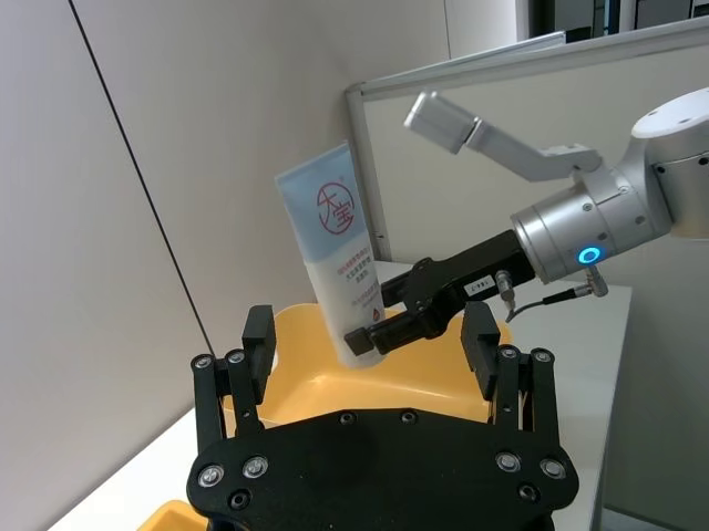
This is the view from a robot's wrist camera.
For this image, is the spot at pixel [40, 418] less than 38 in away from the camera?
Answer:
Yes.
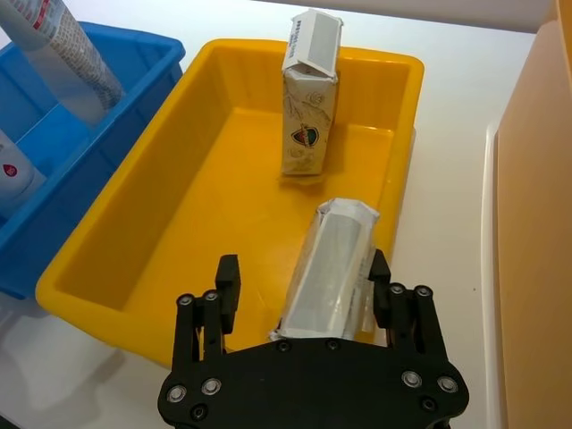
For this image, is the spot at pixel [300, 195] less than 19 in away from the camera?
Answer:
Yes.
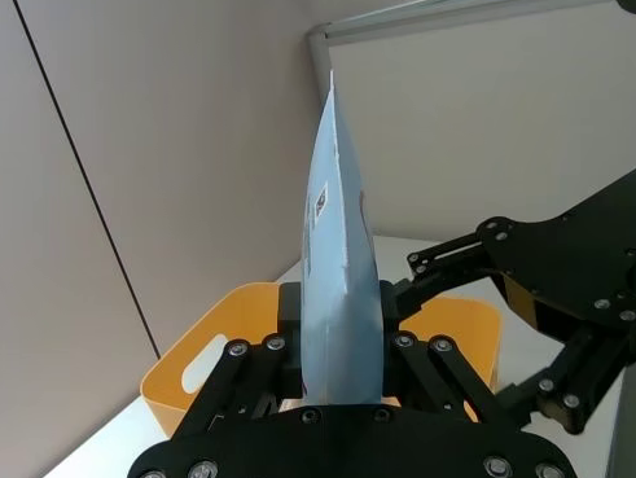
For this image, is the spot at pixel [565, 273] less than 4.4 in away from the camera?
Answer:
No.
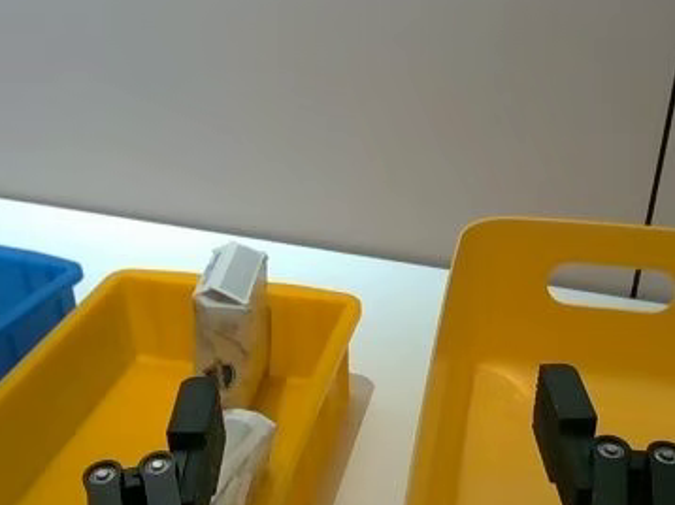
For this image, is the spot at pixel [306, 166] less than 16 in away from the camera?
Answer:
No.
